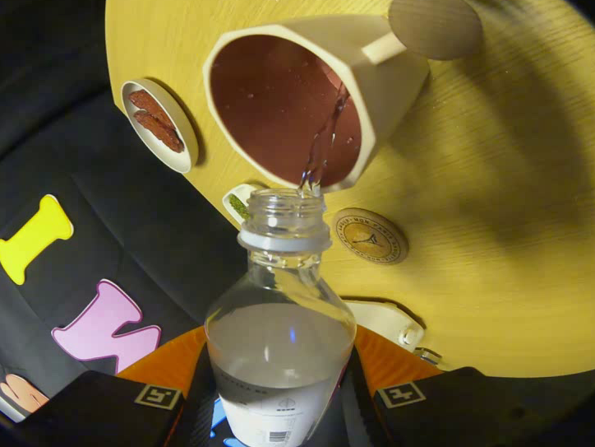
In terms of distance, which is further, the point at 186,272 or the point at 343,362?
the point at 186,272

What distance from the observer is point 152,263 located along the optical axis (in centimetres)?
58.6

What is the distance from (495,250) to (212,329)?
24.2 centimetres

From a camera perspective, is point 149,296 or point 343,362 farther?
point 149,296

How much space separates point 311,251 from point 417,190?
16.2 cm

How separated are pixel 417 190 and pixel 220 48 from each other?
19.5 centimetres

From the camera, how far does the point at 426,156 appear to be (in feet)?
0.60

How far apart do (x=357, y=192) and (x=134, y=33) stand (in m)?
0.40

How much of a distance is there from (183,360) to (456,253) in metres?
0.26

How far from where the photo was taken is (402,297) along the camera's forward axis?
0.40 m

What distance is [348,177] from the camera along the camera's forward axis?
108mm

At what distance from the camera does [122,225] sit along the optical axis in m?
0.58

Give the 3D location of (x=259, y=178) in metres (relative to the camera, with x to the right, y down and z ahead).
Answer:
(-0.054, -0.074, 0.377)

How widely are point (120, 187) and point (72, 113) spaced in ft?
1.33

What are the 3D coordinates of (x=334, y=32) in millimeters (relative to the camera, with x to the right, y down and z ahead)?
(15, -79, 73)

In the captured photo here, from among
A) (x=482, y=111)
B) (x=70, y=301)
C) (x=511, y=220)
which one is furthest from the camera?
(x=70, y=301)

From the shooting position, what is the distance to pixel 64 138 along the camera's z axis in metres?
0.56

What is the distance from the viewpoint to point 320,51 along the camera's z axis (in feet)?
0.21

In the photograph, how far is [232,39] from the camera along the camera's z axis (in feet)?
0.26

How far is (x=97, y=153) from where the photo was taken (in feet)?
1.94

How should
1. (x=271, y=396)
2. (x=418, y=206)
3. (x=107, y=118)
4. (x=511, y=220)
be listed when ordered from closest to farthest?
(x=271, y=396)
(x=511, y=220)
(x=418, y=206)
(x=107, y=118)

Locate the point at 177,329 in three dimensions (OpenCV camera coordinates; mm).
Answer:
(-290, 302, 566)

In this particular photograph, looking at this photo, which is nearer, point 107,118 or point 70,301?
point 70,301
